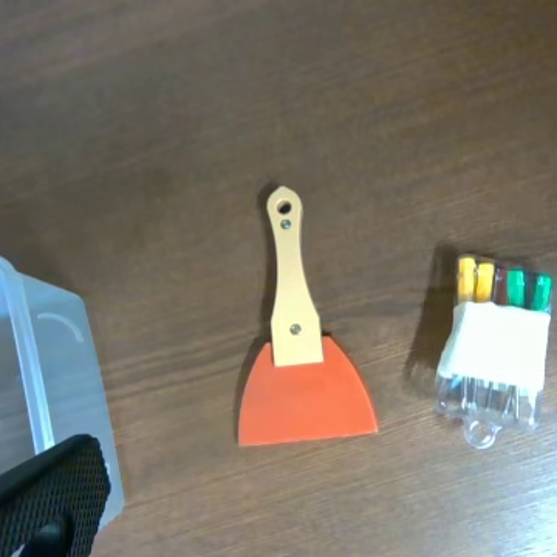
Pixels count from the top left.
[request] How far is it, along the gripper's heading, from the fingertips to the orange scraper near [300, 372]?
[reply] 22.0 cm
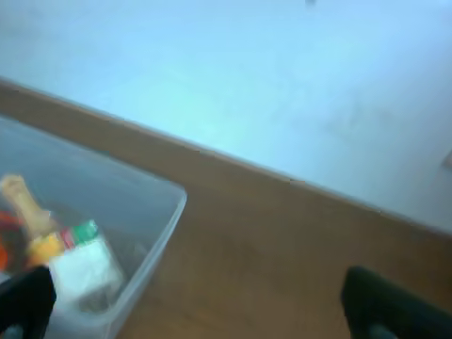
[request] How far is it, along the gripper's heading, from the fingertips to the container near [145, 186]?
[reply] 25.1 cm
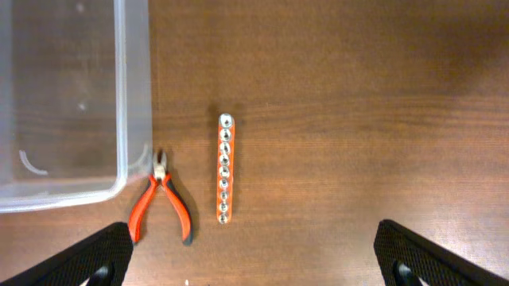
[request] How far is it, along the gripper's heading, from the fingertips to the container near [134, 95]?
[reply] 16.1 cm
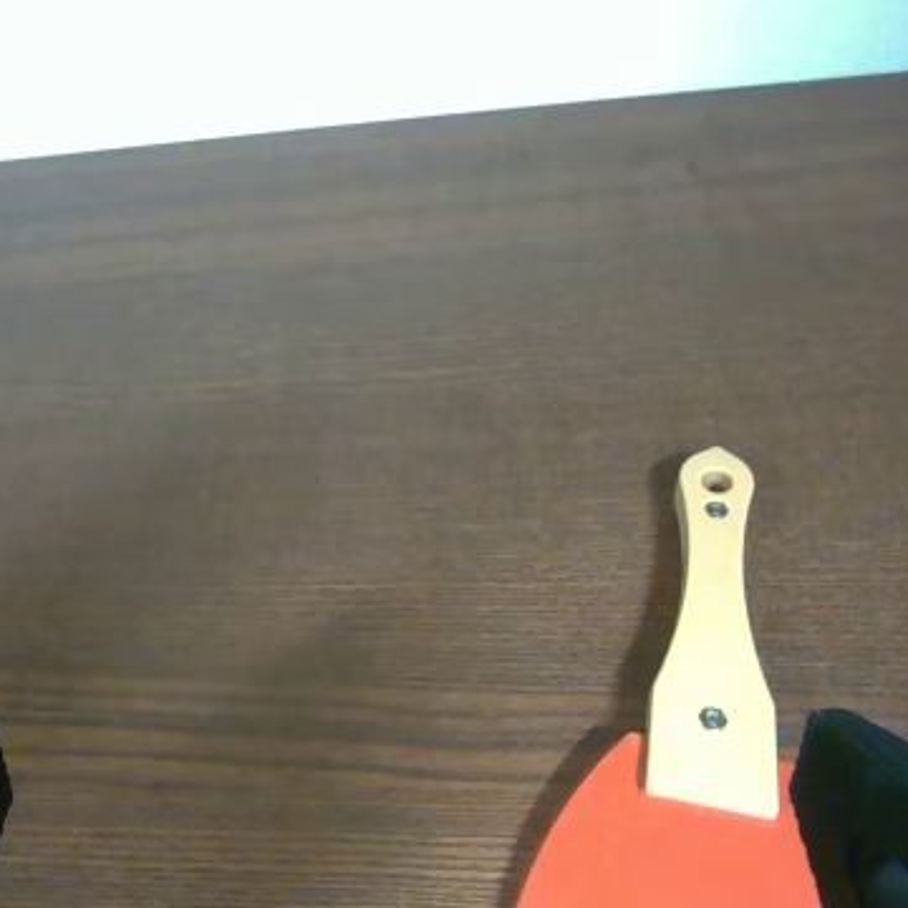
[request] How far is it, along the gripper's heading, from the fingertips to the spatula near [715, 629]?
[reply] 13.5 cm
